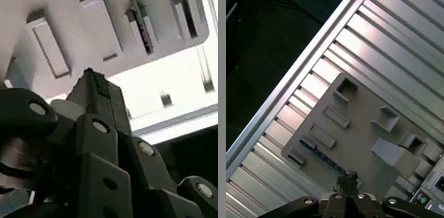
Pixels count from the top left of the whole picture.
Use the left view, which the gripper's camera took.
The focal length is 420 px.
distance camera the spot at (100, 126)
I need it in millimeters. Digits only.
127

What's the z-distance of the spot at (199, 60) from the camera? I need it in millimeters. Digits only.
380

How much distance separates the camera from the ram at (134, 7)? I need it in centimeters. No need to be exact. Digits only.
34

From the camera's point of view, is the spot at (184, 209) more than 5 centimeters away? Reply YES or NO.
YES

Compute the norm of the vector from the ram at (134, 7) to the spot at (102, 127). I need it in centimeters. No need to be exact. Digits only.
23

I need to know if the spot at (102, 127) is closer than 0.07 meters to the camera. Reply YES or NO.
NO

